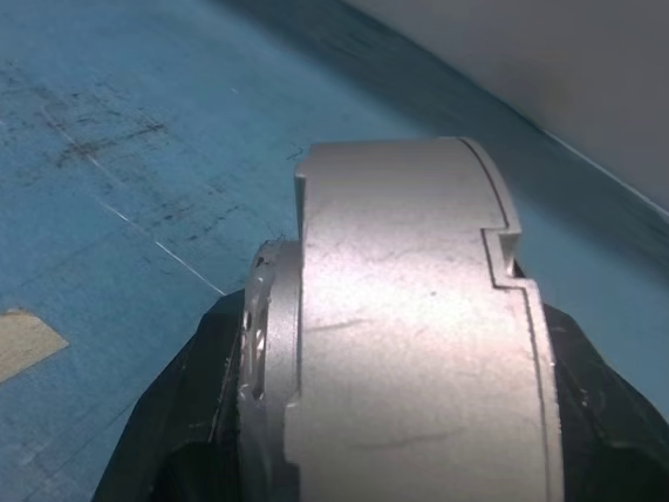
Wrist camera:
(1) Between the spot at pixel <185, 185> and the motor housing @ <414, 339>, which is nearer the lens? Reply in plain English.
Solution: The closer one is the motor housing @ <414, 339>.
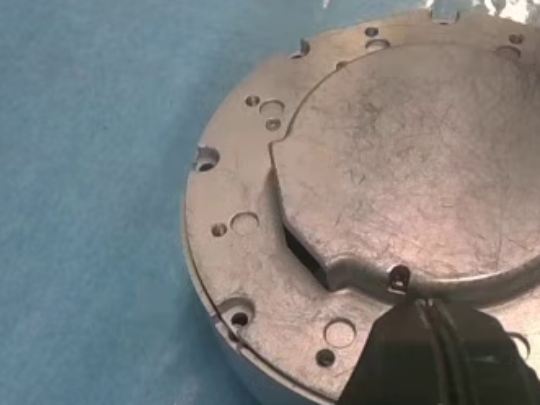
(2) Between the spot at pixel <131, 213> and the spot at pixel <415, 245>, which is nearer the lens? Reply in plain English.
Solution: The closer one is the spot at pixel <415, 245>.
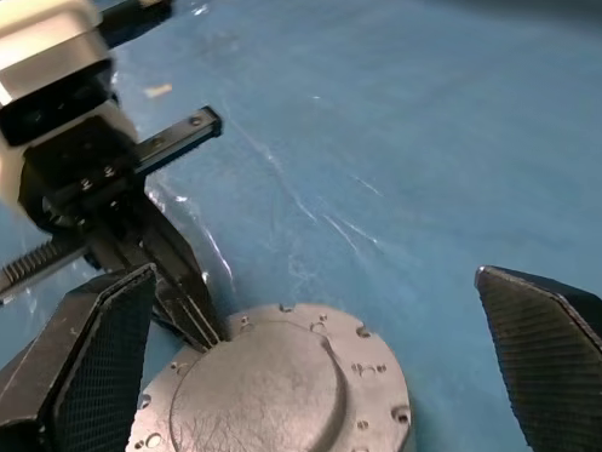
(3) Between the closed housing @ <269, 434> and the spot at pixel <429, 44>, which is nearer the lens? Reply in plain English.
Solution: The closer one is the closed housing @ <269, 434>.
